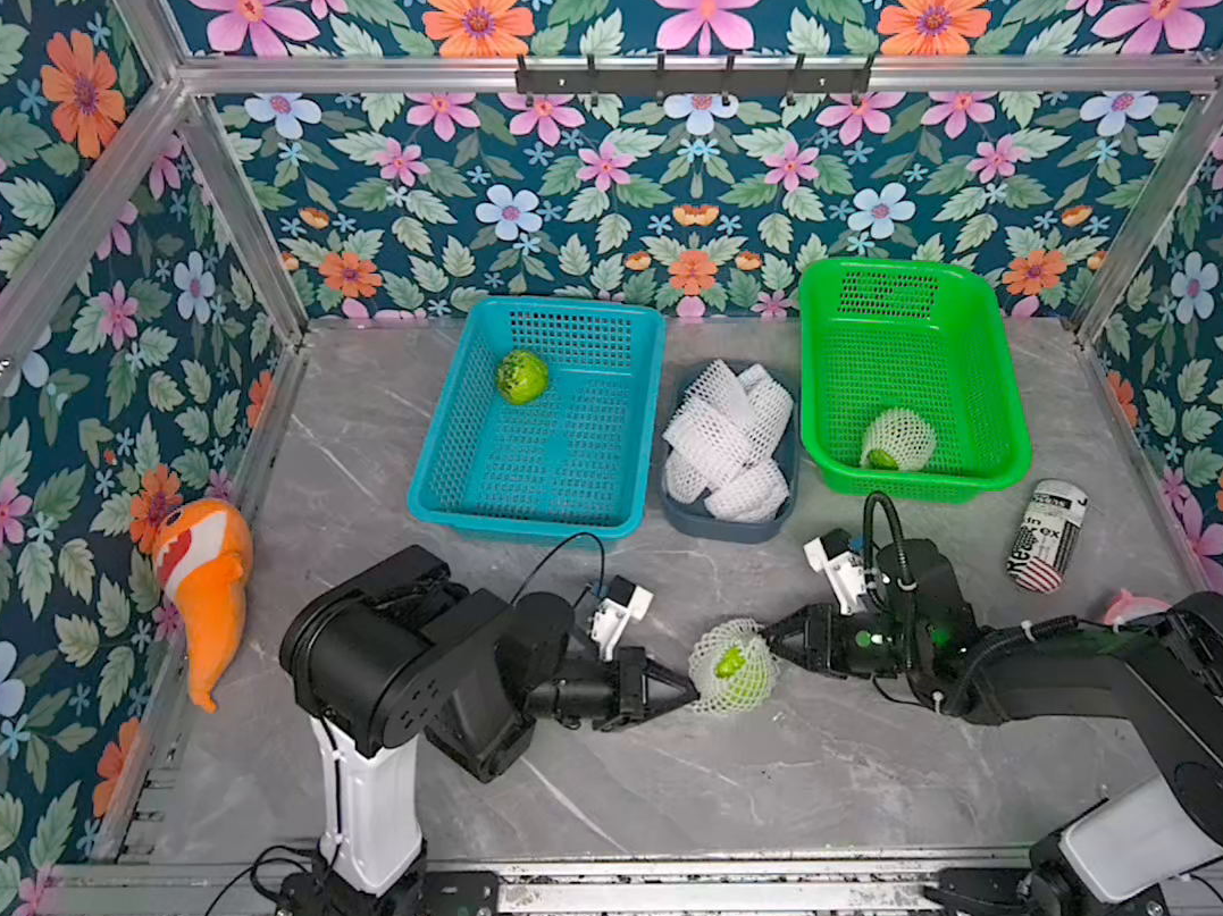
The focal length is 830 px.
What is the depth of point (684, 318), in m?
1.267
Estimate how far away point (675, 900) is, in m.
0.765
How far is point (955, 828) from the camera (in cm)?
80.6
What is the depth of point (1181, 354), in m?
1.061
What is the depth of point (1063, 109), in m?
1.002
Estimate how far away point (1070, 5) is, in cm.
90.7
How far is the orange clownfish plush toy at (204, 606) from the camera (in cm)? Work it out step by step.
Edges: (204, 501), (204, 712)
Actual size ≈ 22.3 cm
Size in the image = 712 - 501 = 211 px
Depth = focal length * actual size / size in the image = 830 * 22.3 / 211 = 87.7 cm
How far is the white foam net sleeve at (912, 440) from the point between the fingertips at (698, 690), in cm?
39.1
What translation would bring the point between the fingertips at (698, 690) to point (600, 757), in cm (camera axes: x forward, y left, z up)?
-1.1, 10.1, -6.4
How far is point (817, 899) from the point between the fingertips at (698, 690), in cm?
21.1
